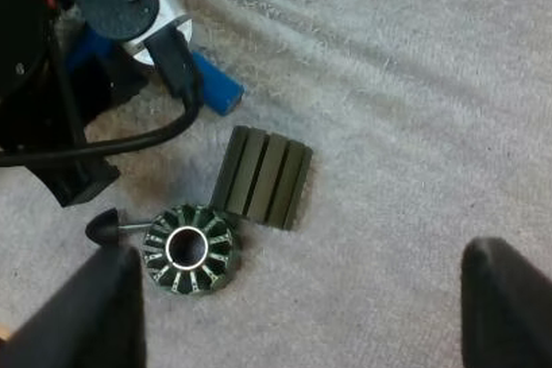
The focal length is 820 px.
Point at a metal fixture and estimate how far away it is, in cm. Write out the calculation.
Pixel: (190, 244)
Opposite edges: (190, 205), (190, 293)
Size in pixels = 293 − 205 = 88 px
Physical size ≈ 3.8 cm
Distance = focal length × physical size / size in pixels = 820 × 3.8 / 88 = 35.4 cm
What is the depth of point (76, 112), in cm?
30.2
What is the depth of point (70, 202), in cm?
31.9
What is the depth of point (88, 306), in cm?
9.4
